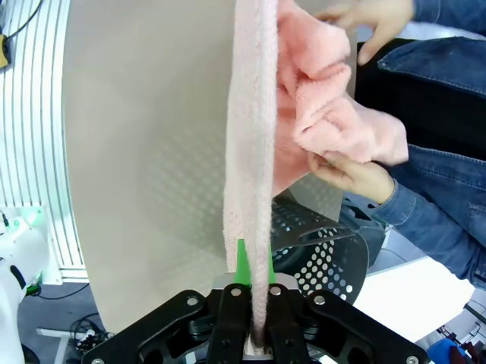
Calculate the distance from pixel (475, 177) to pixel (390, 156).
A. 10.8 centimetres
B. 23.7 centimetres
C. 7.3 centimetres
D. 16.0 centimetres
D

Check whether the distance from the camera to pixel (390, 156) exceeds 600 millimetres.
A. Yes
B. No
B

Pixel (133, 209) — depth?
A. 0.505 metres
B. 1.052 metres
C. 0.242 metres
A

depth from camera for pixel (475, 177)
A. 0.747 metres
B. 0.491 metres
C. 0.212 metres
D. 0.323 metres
D

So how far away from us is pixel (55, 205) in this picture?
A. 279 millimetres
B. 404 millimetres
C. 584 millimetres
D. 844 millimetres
C

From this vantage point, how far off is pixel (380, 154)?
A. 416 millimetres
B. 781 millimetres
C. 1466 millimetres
A

